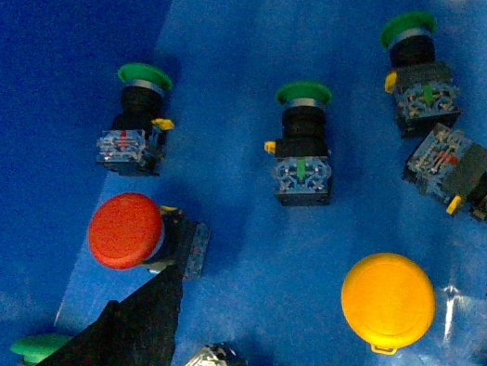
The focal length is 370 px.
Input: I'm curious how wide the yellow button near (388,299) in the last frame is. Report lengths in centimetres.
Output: Close to 3.6 centimetres.
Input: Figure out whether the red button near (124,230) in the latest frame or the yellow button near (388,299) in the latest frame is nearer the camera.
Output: The nearer one is the yellow button.
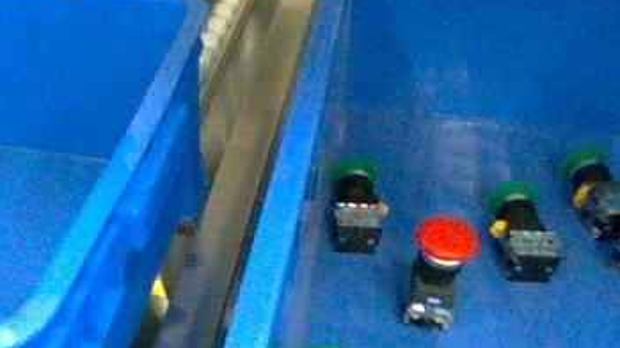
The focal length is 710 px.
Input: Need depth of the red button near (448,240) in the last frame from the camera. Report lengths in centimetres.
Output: About 48.4 centimetres.
